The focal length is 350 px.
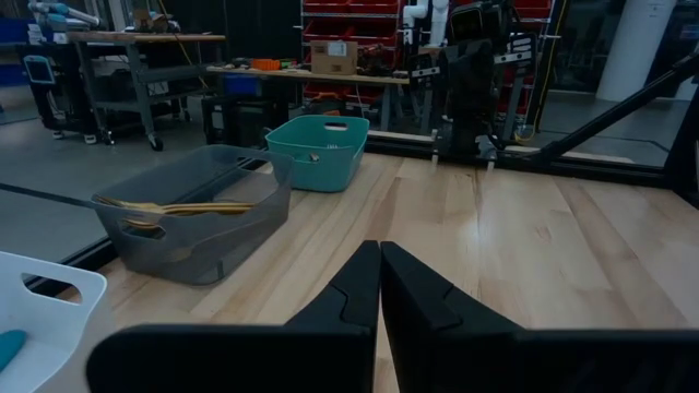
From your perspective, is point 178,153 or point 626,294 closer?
point 626,294

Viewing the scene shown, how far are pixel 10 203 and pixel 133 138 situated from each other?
153.3cm

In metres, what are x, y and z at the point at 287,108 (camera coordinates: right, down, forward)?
(-0.599, -0.852, 3.301)

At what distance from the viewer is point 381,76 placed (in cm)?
266.8

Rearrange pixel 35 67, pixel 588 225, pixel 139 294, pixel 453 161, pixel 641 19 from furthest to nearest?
pixel 641 19 > pixel 35 67 > pixel 453 161 > pixel 588 225 > pixel 139 294

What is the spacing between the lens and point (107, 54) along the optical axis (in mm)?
3344

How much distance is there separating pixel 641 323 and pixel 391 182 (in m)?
0.378

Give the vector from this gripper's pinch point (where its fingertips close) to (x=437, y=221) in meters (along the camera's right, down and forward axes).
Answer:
(0.108, 0.010, 0.381)

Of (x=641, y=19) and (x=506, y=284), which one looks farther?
(x=641, y=19)

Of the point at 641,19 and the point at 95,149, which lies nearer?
the point at 95,149

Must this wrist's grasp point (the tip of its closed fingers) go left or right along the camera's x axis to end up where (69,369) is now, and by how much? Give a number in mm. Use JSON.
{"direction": "left", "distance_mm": 174}

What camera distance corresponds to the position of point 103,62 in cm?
346.0

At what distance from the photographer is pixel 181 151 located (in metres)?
3.328

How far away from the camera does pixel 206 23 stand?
12.607ft

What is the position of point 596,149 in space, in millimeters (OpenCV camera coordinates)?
(2180, -453, 3117)

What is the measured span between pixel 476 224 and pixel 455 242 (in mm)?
63

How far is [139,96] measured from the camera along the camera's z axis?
3191mm

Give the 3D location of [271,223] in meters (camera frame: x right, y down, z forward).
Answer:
(-0.100, 0.029, 0.439)

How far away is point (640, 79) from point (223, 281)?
581.2cm

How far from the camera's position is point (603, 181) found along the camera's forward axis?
2.116ft

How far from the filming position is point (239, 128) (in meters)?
3.018

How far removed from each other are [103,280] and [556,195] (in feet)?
2.021

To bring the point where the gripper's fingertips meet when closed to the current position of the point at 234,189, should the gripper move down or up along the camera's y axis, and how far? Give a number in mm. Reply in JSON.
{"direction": "up", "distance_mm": 34}

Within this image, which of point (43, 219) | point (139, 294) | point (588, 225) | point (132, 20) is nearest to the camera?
point (139, 294)

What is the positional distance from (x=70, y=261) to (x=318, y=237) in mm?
258

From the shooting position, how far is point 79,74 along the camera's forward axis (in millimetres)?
3324

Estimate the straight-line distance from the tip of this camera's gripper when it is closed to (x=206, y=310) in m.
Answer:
0.268
